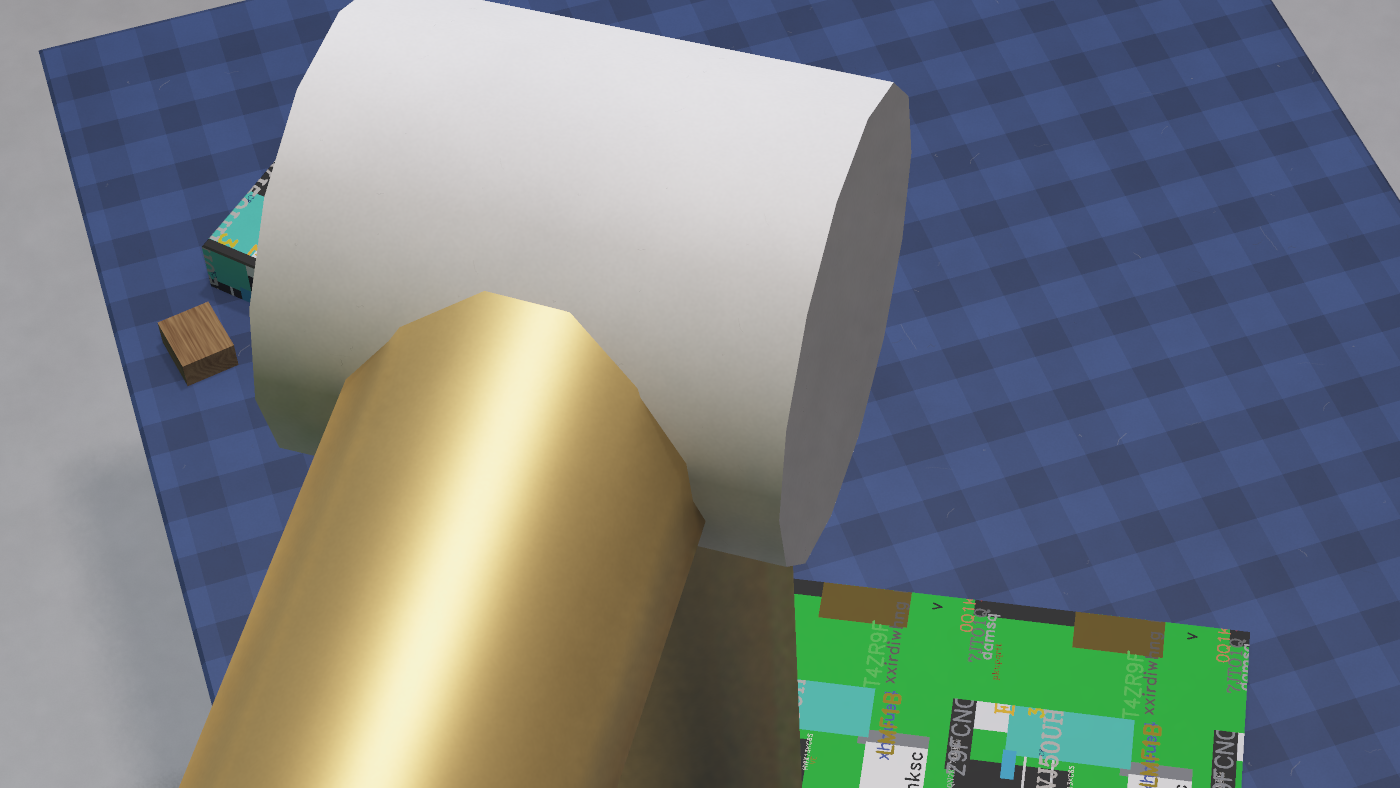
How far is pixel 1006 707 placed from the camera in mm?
1169

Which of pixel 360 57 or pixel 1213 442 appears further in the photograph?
pixel 1213 442

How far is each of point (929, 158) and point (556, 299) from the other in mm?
830

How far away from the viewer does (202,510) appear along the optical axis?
4.120 ft

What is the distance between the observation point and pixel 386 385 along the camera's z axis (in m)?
0.557

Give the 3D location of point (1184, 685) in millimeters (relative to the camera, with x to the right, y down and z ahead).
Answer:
(190, 115, 1173)

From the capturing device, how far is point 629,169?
0.556m

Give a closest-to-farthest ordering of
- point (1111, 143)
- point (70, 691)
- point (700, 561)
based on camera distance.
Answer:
point (700, 561)
point (1111, 143)
point (70, 691)

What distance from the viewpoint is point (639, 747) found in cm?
69.2

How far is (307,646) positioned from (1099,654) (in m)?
0.696

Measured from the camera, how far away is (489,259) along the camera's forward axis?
0.557 metres

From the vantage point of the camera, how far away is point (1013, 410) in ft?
4.191

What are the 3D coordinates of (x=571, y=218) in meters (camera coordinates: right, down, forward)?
(-0.024, -0.033, 0.555)

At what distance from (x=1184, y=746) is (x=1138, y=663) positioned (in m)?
0.041

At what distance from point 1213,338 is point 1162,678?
0.619ft

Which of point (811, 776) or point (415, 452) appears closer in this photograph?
point (415, 452)

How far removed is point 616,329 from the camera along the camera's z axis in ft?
1.816
